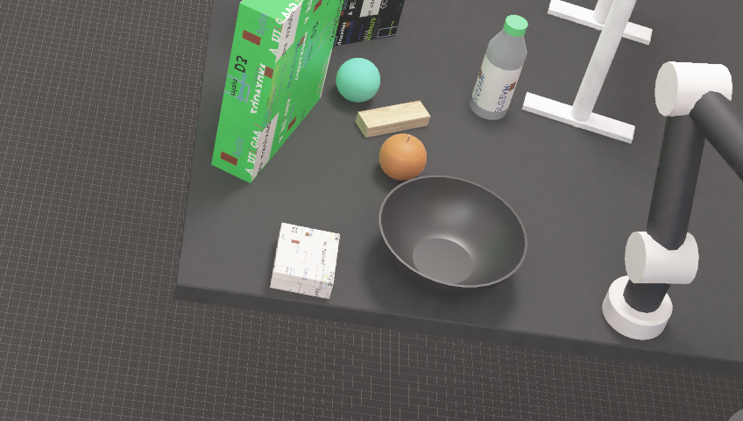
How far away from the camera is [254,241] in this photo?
6.293 feet

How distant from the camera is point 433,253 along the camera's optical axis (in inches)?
77.15

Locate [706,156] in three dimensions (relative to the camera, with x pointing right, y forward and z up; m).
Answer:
(0.473, 2.205, 0.076)

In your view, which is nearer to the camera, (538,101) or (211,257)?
(211,257)

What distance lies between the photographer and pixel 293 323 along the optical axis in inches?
113.01

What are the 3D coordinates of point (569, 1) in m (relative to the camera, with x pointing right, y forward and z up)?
(0.305, 2.400, 0.321)

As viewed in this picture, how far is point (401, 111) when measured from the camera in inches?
83.24

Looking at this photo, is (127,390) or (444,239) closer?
(444,239)

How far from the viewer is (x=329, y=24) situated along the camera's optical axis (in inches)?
78.57

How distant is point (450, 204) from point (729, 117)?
389mm

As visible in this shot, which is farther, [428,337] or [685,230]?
[428,337]

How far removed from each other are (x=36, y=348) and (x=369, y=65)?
94.7cm

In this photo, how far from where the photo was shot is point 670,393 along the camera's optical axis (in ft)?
9.63

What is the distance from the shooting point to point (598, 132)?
218.8cm

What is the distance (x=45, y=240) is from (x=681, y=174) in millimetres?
1444

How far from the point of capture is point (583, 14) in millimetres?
2363

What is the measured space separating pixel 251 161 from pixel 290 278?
185 millimetres
